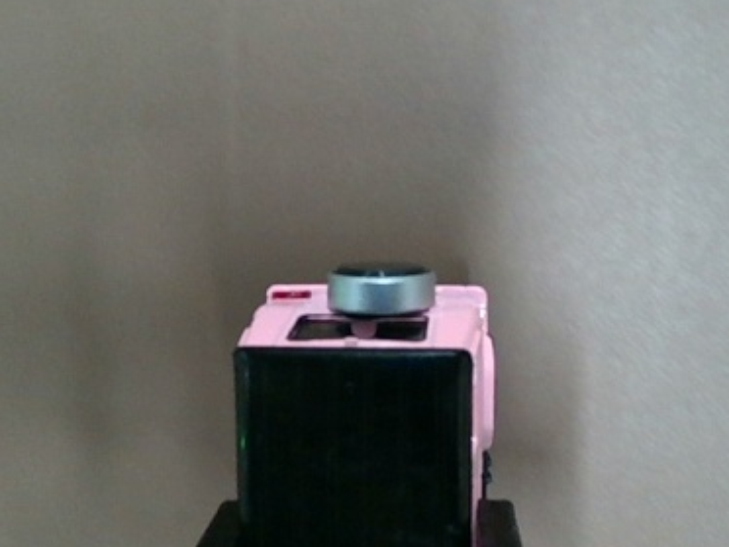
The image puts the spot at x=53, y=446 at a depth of 0.197 meters.
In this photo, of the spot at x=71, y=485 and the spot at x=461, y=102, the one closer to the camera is the spot at x=461, y=102.
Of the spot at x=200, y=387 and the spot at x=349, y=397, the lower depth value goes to the spot at x=349, y=397.
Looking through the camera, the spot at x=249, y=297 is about 0.184 meters away.
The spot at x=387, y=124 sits 0.173 meters from the camera.
